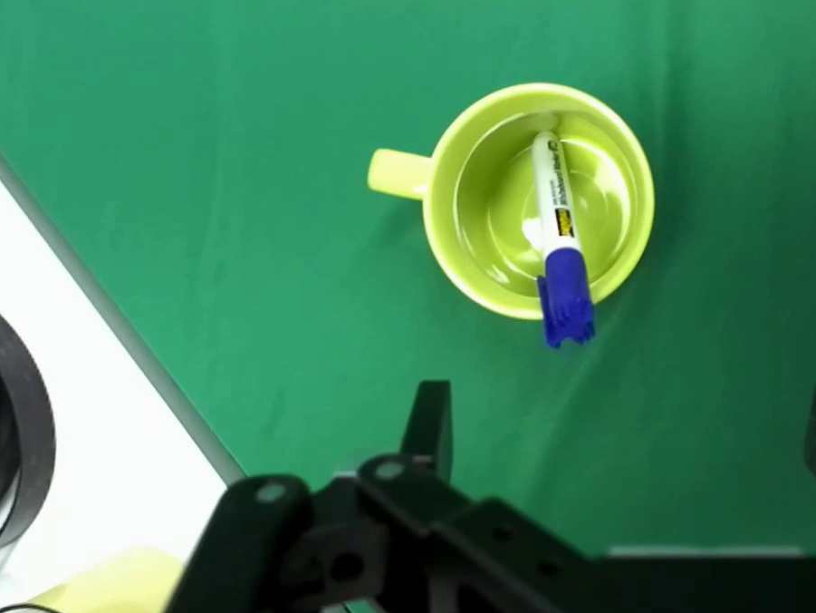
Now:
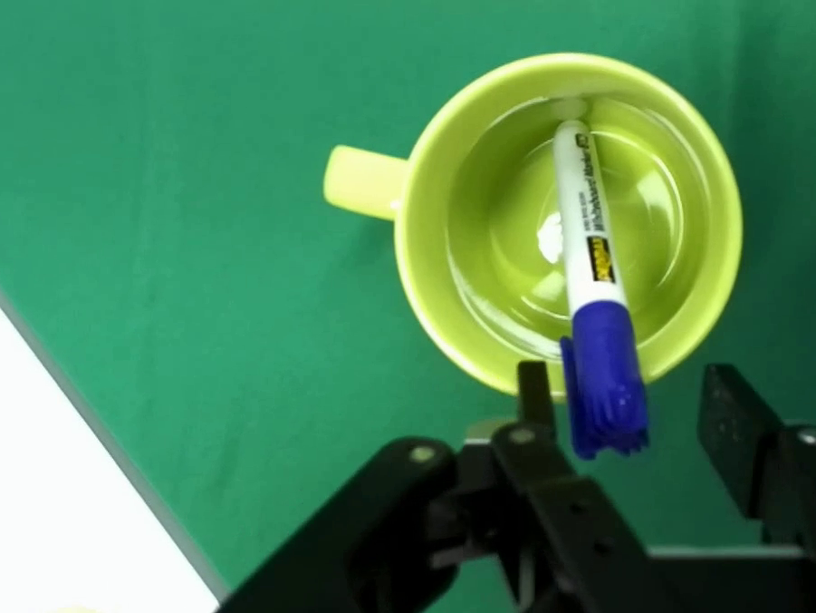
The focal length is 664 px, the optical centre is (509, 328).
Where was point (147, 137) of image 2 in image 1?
[218, 151]
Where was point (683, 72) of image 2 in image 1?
[627, 98]
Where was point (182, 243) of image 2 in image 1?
[244, 233]
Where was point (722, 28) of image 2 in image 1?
[654, 66]
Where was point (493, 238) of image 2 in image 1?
[488, 221]
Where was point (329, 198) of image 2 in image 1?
[372, 186]
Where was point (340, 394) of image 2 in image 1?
[369, 350]
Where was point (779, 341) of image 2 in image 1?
[704, 296]
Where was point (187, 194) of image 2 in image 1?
[249, 194]
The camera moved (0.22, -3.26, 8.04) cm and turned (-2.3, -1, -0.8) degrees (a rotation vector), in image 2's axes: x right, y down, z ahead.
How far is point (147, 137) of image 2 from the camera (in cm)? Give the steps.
In image 1: (218, 151)
Lens distortion: small
Corrected for the turn = (218, 151) rotated by (2.3, 1, 0.8) degrees = (231, 120)
Parallax in x = 231 - 147 = 84 px
Pixels from centre = 231 - 509 = -278 px
Depth = (focal length * move right - pixels from centre * move ahead) / parallax = (664 * 0.22 - (-278) * 8.04) / 84 = (146.08 - (-2235.12)) / 84 = 2381.2 / 84 = 28.3 cm
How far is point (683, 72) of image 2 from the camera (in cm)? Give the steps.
In image 1: (627, 98)
Lens distortion: small
Corrected for the turn = (627, 98) rotated by (2.3, 1, 0.8) degrees = (644, 69)
Parallax in x = 644 - 683 = -39 px
Pixels from centre = 644 - 509 = 135 px
Depth = (focal length * move right - pixels from centre * move ahead) / parallax = (664 * 0.22 - 135 * 8.04) / (-39) = (146.08 - 1085.4) / (-39) = -939.32 / (-39) = 24.1 cm
